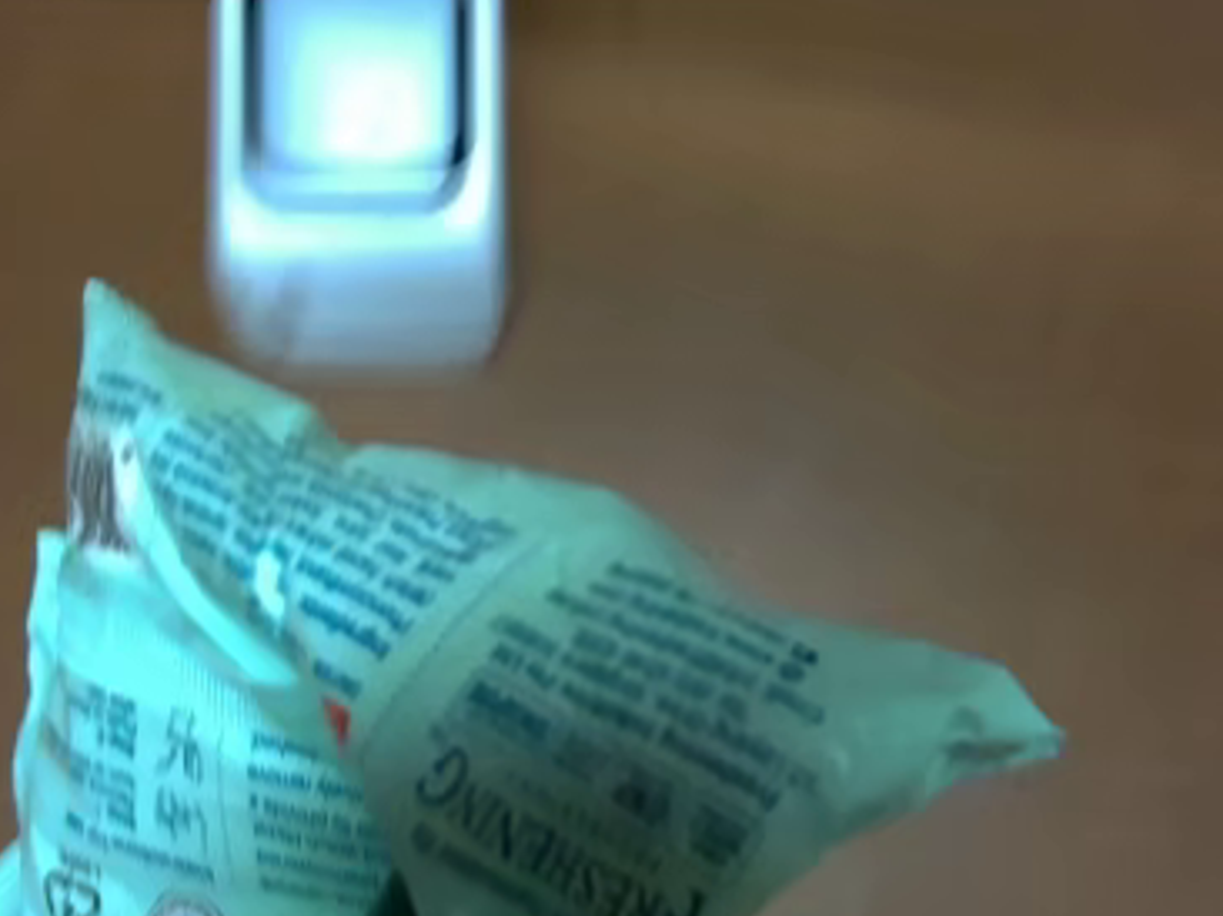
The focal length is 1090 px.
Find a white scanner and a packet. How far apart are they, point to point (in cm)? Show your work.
White scanner: pixel (355, 48), depth: about 33.5 cm
Packet: pixel (623, 737), depth: about 6.9 cm
Gap in the image plane: about 16.7 cm
Depth gap = 33.5 - 6.9 = 26.6 cm
Total distance = sqrt(gap in the image plane^2 + depth gap^2) = sqrt(16.7^2 + 26.6^2) = 31.4 cm
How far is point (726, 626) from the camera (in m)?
0.08
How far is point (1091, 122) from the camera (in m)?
0.41
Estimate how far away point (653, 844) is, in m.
0.07
